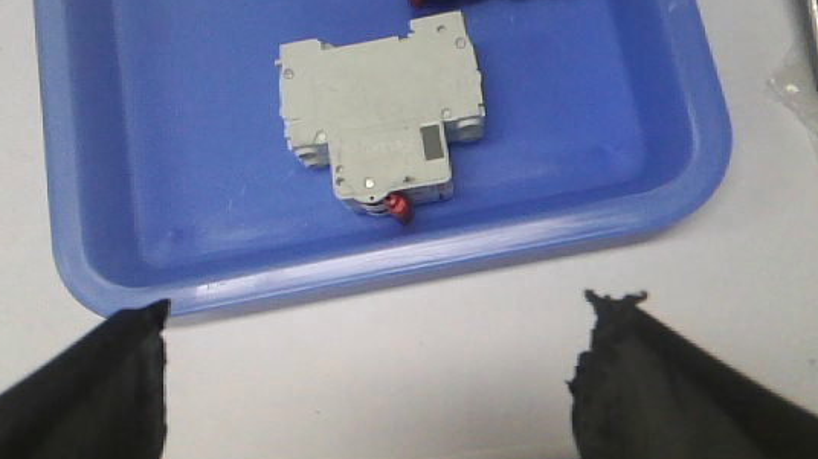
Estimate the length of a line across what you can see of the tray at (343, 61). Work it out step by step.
Actual size ≈ 26.6 cm
Opposite edges: (42, 84), (704, 35)
Size in pixels = √((704 − 42)² + (84 − 35)²) = 664 px
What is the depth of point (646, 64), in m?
0.30
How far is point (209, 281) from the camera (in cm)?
28.6
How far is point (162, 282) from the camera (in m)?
0.29
